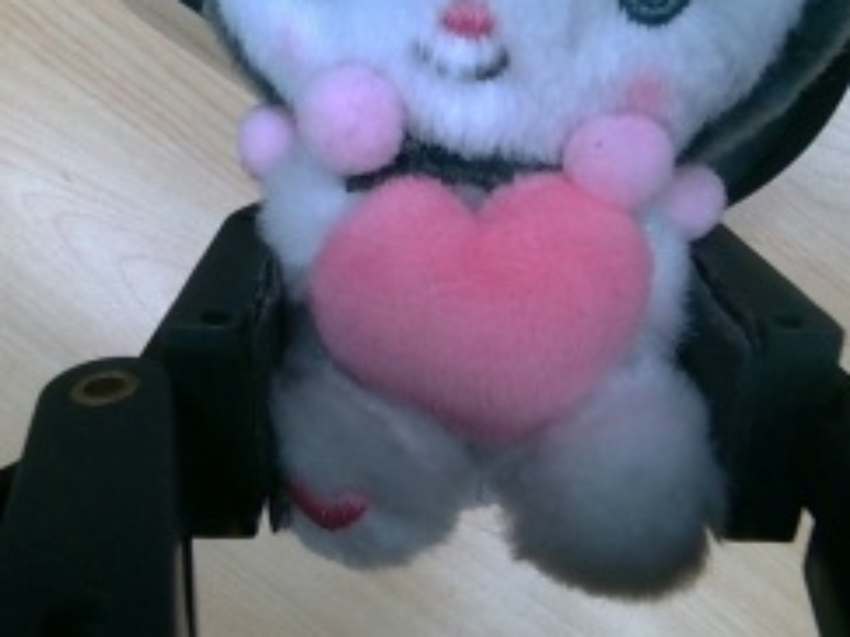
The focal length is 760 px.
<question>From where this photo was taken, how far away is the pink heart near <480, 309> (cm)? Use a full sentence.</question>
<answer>In this image, the depth of the pink heart near <480, 309> is roughly 7.1 centimeters.</answer>
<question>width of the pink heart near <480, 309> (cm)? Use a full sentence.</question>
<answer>The breadth of the pink heart near <480, 309> is about 3.0 centimeters.</answer>
